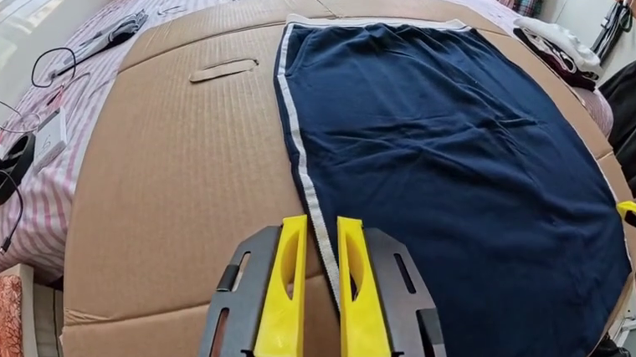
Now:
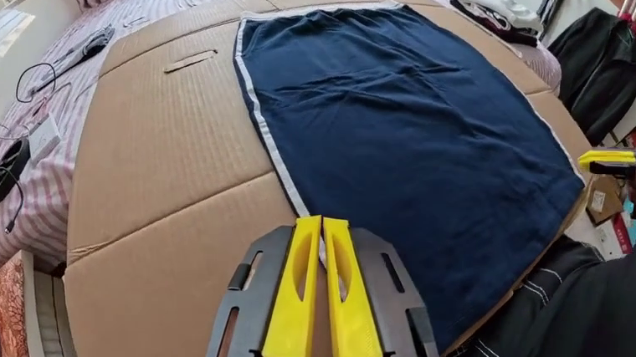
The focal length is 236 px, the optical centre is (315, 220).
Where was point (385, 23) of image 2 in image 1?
[455, 50]
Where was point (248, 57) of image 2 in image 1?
[293, 77]
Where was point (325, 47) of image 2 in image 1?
[391, 75]
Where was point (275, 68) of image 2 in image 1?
[328, 98]
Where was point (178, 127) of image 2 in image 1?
[198, 170]
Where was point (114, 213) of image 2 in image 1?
[116, 276]
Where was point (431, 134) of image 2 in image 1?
[510, 221]
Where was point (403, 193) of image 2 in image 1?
[472, 309]
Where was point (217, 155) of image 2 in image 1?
[245, 226]
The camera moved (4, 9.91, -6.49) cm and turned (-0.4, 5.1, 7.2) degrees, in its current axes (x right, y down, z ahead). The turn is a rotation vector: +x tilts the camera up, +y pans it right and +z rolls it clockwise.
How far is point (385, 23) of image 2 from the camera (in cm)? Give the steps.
Same point in image 1: (455, 50)
Lens distortion: too large to triangulate
Depth by eye: about 45.7 cm
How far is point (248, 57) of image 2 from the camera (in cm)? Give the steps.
Same point in image 1: (293, 77)
Lens distortion: too large to triangulate
Depth by eye: about 36.6 cm
